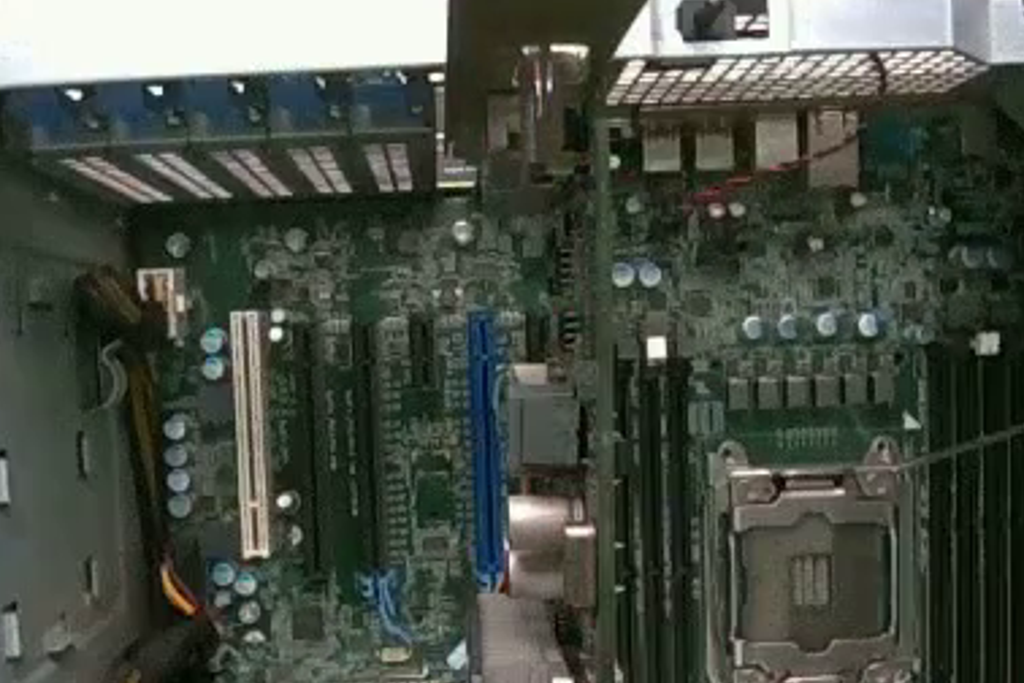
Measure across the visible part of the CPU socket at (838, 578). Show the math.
Real size ~ 7.7 cm
Opposite edges: (706, 583), (915, 576)
Size in the image = sqrt((915 - 706)**2 + (583 - 576)**2) = 209 px
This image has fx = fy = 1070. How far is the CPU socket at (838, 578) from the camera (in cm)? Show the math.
Distance = focal length * real size / size in the image = 1070 * 7.7 / 209 = 39.4 cm
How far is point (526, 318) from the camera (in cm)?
37.3
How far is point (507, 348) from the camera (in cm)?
37.8
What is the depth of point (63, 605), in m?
0.301
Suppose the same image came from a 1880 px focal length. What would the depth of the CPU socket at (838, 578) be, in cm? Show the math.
Distance = focal length * real size / size in the image = 1880 * 7.7 / 209 = 69.3 cm
